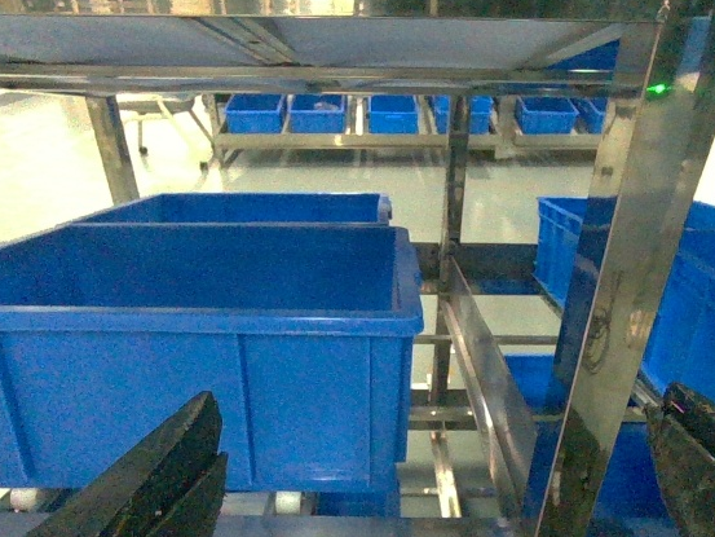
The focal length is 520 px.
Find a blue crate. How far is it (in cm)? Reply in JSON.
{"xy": [102, 325], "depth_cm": 38.3}
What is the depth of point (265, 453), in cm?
43.6
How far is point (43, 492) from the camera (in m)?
0.458
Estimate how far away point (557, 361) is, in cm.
33.6
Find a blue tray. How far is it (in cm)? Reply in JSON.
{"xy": [194, 206], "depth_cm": 104.7}
